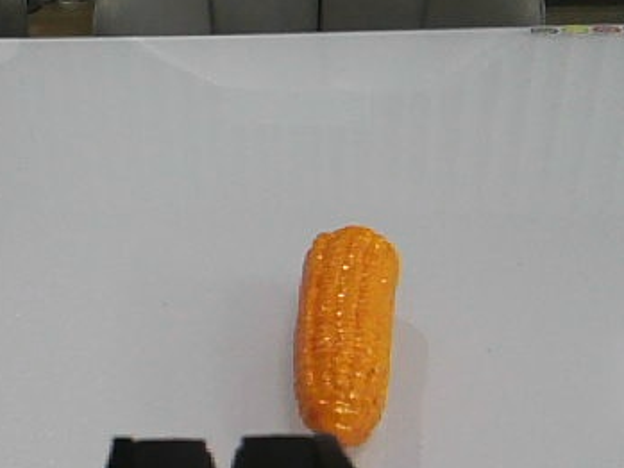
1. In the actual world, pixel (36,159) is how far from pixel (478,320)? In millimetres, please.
Approximately 340 millimeters
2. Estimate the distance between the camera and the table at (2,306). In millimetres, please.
Approximately 447 millimeters
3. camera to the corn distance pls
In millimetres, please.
Approximately 367 millimeters
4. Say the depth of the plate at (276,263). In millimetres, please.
No plate visible
